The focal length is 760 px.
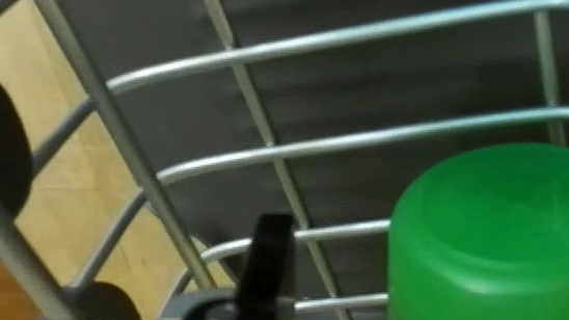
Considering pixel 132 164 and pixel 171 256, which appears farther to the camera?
pixel 171 256

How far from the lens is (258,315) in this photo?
0.118 meters

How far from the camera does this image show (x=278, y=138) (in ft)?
0.766

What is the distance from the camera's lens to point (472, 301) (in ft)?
0.484

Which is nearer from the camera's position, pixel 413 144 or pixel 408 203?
pixel 408 203

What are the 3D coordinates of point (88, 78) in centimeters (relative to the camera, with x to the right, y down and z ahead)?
(-3.8, -1.6, 15.4)

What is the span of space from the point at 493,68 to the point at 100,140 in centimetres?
15.0

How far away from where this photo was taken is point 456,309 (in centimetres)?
15.0

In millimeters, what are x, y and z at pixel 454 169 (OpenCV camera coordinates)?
(39, 2, 172)

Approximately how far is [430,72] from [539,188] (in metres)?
0.054

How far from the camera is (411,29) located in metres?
0.178

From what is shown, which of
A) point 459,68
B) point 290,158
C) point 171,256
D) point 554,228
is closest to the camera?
point 554,228

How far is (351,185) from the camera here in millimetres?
229

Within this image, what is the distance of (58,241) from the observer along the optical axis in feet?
1.073

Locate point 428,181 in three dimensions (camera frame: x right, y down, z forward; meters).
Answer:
(0.033, 0.005, 0.172)

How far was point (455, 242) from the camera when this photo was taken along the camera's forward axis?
15.4 centimetres

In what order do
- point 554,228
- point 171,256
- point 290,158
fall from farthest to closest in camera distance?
point 171,256, point 290,158, point 554,228

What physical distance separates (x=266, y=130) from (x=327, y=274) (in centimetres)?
5.7

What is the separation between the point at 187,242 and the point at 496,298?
75 mm

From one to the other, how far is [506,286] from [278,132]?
103 mm

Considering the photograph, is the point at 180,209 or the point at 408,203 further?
the point at 180,209

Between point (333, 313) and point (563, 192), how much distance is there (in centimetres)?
11.7

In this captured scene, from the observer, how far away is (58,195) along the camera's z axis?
0.308 meters
